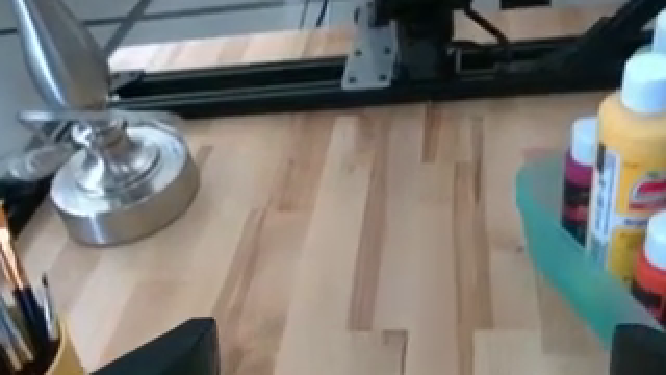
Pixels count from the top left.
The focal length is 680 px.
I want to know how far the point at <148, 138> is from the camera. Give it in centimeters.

61.9 cm

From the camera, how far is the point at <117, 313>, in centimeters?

51.5 cm

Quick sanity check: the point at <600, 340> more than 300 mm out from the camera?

yes

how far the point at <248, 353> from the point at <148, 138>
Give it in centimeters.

24.8 cm

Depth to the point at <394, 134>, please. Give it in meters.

0.628 m

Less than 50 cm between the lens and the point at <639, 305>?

yes

